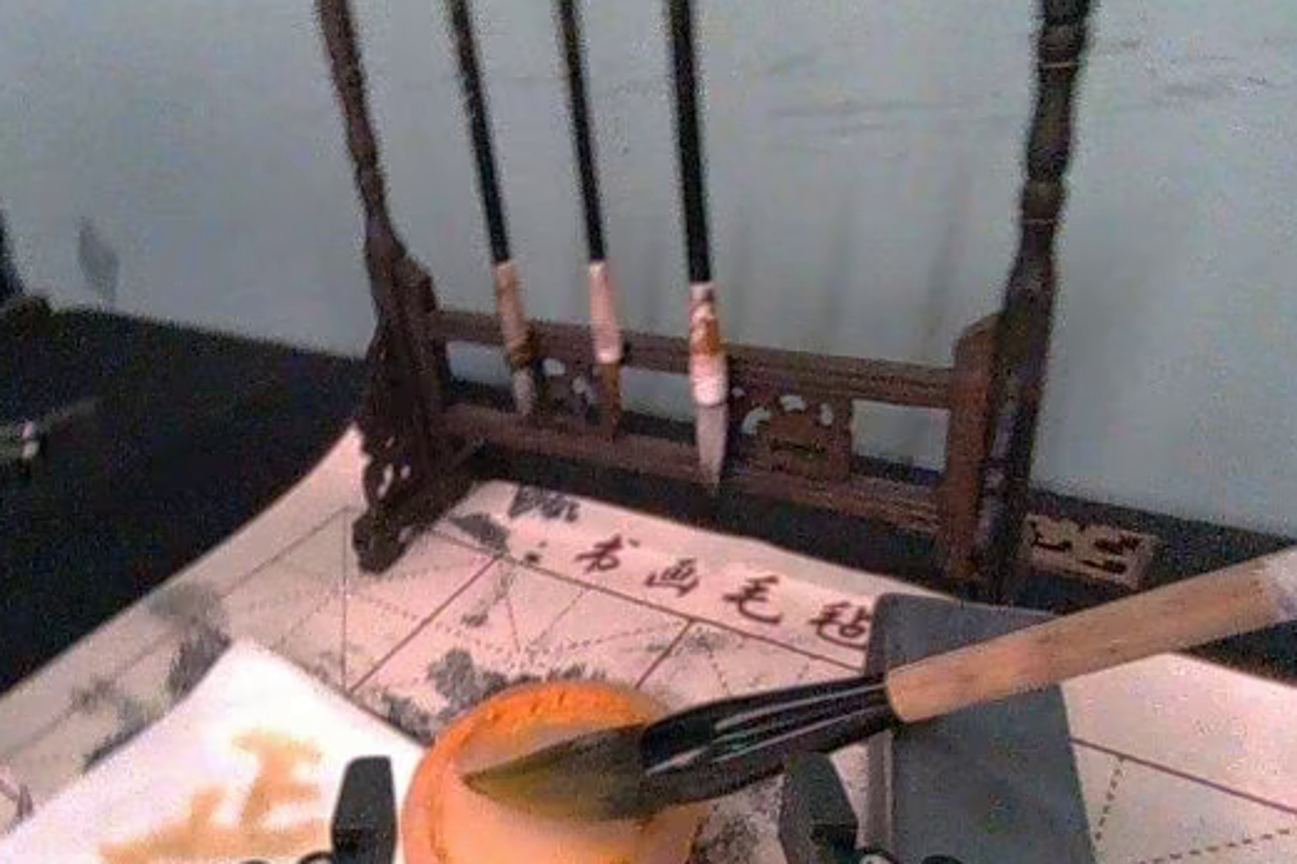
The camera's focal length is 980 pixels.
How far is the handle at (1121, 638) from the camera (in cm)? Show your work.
True size ~ 1.2 cm
Edges: (1112, 602), (1128, 660)
Size in the image = sqrt((1128 - 1112)**2 + (660 - 602)**2) = 60 px
Distance from the camera = focal length * true size / size in the image = 980 * 1.2 / 60 = 19.6 cm
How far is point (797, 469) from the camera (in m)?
0.36
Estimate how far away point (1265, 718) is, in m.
0.31
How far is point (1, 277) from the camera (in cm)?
93.2
